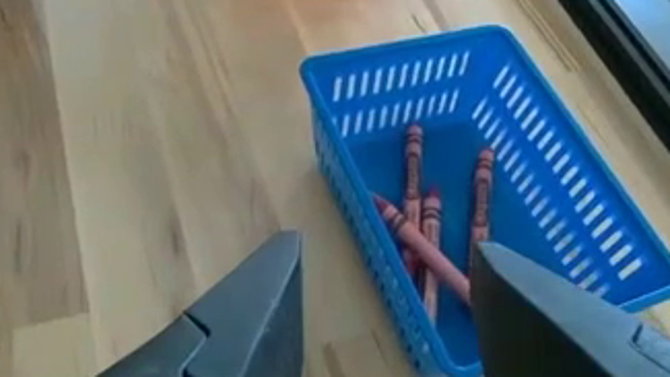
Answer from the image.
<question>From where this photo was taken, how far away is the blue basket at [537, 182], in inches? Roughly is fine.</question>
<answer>13 inches</answer>
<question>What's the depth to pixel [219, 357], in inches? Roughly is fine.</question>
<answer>3 inches</answer>
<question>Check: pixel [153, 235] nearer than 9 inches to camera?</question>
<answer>No</answer>
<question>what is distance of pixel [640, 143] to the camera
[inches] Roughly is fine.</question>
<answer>15 inches</answer>
